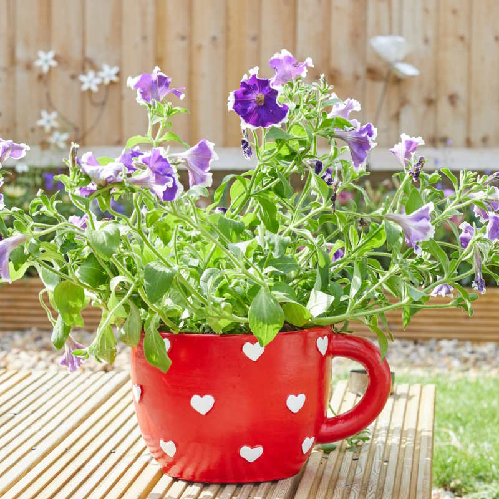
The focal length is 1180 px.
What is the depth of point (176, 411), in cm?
134.7
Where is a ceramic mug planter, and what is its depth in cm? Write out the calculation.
Pixel: (249, 402)
Opposite edges: (139, 418), (390, 381)
Span in pixels = sqrt((390 - 139)^2 + (418 - 381)^2) = 254 px
Physical span: about 28.9 cm
Depth = focal length * physical span / span in pixels = 1180 * 28.9 / 254 = 134.3 cm
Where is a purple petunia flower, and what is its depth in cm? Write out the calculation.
Pixel: (257, 102)
Opposite edges: (241, 80), (276, 125)
Span in pixels = sqrt((276 - 241)^2 + (125 - 80)^2) = 57 px
Physical span: about 6.2 cm
Depth = focal length * physical span / span in pixels = 1180 * 6.2 / 57 = 128.4 cm
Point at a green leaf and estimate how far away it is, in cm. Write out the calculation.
Pixel: (265, 317)
Opposite edges: (264, 287), (266, 344)
Span in pixels = sqrt((266 - 264)^2 + (344 - 287)^2) = 57 px
Physical span: about 6.0 cm
Depth = focal length * physical span / span in pixels = 1180 * 6.0 / 57 = 124.2 cm
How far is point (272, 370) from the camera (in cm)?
133.1
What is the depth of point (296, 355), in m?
1.344
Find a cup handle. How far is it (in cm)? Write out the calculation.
Pixel: (368, 398)
Opposite edges: (347, 436), (367, 340)
Span in pixels = sqrt((367 - 347)^2 + (436 - 340)^2) = 98 px
Physical span: about 11.8 cm
Depth = focal length * physical span / span in pixels = 1180 * 11.8 / 98 = 142.1 cm
